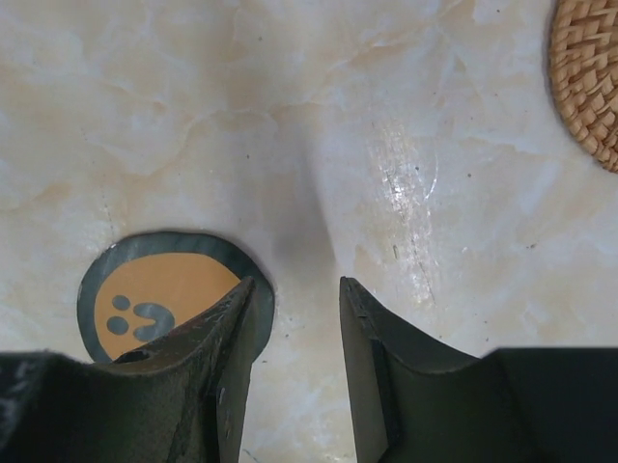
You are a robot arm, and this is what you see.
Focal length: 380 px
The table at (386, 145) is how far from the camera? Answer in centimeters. I'd estimate 15.0 centimeters.
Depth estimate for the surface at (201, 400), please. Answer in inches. Estimated at 2.7 inches.
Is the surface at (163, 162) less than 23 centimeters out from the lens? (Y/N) Y
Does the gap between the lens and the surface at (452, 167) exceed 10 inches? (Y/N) N
